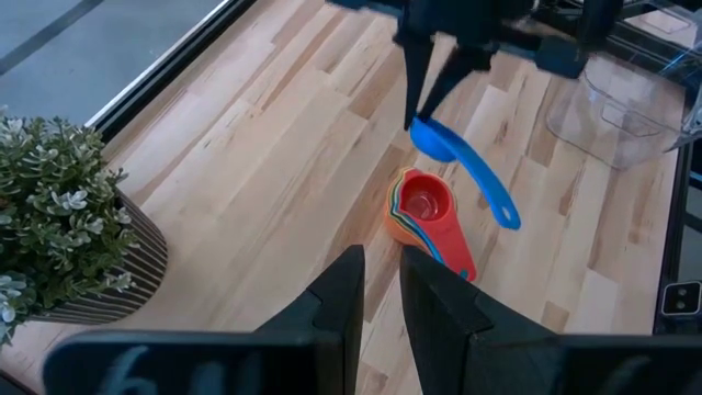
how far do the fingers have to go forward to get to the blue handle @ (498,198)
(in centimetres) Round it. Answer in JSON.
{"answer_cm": 14}
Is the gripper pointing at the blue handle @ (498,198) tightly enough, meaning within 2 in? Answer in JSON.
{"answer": false}
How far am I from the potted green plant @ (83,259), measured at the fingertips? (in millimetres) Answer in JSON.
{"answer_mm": 251}
